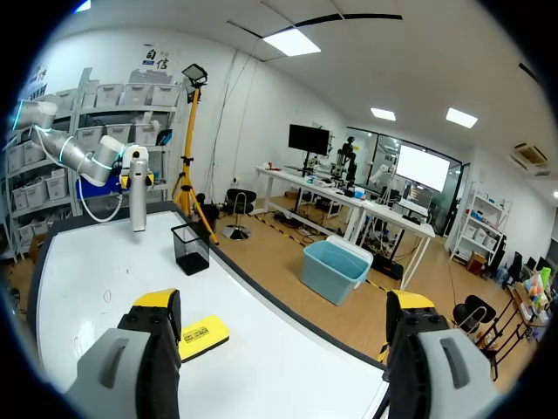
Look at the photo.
**Estimate the real-world distance between the spot at pixel (316, 64) and the spot at pixel (438, 161).**
About 2.41 meters

**Which one is closer up, the spot at pixel (315, 119) or the spot at pixel (316, 64)?**
The spot at pixel (316, 64)

**I'd like the distance from the camera to the spot at pixel (187, 201).**
About 1.89 meters

**Which is closer to the camera if you compare the spot at pixel (384, 121) and the spot at pixel (208, 121)?**
The spot at pixel (208, 121)

**How far is the spot at pixel (438, 161) from me, looking through this camera?**
About 1.37 meters

**From this vantage point, how far off is the spot at pixel (377, 88)?**
About 2.49 meters

**Estimate the real-world distance between the spot at pixel (208, 121) and the spot at pixel (315, 119).**
About 2.77 meters

